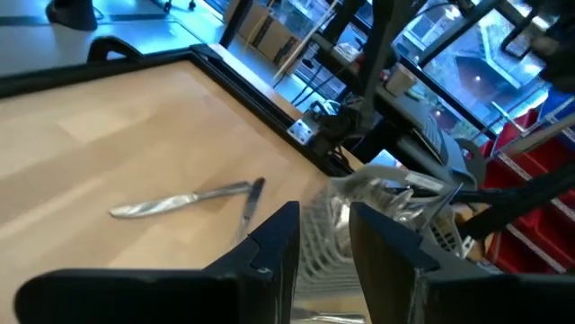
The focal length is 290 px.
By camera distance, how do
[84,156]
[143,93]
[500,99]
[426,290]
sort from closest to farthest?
[426,290] → [84,156] → [143,93] → [500,99]

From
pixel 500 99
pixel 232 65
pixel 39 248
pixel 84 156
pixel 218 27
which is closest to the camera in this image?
pixel 39 248

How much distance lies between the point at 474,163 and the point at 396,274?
1.592 meters

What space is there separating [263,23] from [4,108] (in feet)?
8.928

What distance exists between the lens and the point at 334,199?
0.347 m

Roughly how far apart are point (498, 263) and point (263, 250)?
8.199 feet

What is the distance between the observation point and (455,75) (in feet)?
9.270

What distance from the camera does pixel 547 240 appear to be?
6.238 ft

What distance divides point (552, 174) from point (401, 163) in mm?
472

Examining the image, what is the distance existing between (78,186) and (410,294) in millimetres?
391

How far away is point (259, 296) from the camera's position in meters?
0.050

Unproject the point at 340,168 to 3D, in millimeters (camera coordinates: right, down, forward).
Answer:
(121, 9, 692)

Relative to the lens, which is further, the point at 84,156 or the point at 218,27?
the point at 218,27

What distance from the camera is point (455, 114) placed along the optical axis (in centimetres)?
279.2

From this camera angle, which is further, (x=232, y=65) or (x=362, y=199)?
(x=232, y=65)

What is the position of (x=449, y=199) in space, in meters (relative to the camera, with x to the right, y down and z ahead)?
(0.263, 0.057, 0.476)

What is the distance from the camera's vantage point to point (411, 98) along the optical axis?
1043 mm

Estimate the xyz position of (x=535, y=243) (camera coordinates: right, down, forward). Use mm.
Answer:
(1655, 528, 1935)

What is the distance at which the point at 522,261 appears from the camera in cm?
201.0

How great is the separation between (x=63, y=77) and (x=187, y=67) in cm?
26.0

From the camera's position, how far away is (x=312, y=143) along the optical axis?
0.662 m

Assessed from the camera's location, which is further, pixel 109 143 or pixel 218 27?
pixel 218 27

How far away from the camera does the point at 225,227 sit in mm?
420
